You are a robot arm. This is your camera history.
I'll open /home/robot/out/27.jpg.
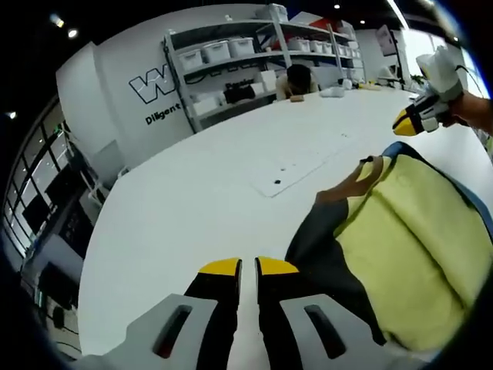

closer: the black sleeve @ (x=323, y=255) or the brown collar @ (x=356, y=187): black sleeve
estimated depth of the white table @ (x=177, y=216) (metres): 0.262
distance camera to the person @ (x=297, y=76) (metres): 1.145
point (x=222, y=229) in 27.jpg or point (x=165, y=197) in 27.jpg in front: point (x=222, y=229) in 27.jpg
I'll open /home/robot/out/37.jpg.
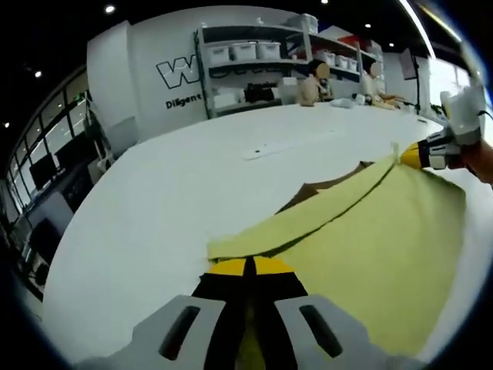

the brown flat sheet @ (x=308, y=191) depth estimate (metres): 0.179
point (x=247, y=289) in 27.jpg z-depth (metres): 0.139
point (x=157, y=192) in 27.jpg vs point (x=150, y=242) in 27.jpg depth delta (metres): 0.136
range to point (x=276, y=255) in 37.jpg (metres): 0.120
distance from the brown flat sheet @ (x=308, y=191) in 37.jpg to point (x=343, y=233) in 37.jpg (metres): 0.067
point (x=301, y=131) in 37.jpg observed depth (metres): 0.395
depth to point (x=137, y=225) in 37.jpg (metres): 0.177
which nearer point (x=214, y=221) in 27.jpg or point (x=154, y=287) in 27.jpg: point (x=154, y=287) in 27.jpg
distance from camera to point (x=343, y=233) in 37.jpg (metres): 0.124
